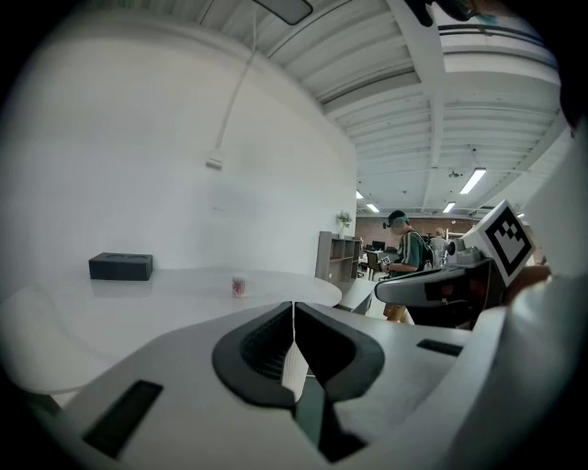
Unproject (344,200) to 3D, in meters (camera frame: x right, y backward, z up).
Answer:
(0.629, -1.617, 0.426)

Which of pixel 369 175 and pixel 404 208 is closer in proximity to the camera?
pixel 369 175

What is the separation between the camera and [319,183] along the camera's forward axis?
1.239 meters

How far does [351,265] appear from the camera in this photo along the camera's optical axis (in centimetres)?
158.6

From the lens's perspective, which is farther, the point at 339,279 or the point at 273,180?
the point at 339,279

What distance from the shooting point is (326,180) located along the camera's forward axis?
131.7 cm

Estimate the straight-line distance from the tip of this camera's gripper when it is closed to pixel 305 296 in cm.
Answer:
42.3

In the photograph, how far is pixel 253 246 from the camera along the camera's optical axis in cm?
82.6

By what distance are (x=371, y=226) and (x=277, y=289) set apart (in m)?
4.419

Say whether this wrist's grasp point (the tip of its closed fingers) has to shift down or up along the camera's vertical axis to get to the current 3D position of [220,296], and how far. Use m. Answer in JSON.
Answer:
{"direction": "down", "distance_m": 0.147}

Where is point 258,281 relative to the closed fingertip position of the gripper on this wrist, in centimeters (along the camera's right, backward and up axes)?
(-16.7, -49.3, -15.7)

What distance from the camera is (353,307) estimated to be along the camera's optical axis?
976mm

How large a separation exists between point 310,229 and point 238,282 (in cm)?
86.3

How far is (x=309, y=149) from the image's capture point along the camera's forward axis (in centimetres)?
111.8

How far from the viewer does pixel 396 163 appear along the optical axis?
2.021m

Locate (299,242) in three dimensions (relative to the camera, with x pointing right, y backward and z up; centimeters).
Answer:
(4.3, -110.5, -6.1)

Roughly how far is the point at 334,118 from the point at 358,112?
1.011 ft

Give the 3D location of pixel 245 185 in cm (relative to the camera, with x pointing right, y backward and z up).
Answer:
(-27.9, -76.2, 28.9)

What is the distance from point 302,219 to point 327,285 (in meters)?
0.617

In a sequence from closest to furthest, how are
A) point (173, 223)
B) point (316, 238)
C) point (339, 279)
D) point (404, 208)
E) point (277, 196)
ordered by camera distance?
1. point (173, 223)
2. point (277, 196)
3. point (316, 238)
4. point (339, 279)
5. point (404, 208)

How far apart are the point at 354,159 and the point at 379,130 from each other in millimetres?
553

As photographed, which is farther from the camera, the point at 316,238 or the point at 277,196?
the point at 316,238

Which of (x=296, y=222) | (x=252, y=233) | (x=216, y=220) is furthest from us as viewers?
(x=296, y=222)

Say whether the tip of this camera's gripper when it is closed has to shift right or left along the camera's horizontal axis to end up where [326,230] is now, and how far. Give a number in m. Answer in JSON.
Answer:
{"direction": "right", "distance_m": 0.322}

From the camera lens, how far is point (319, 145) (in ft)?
3.979

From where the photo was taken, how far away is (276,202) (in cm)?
92.1

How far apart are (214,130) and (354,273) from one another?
199.8 cm
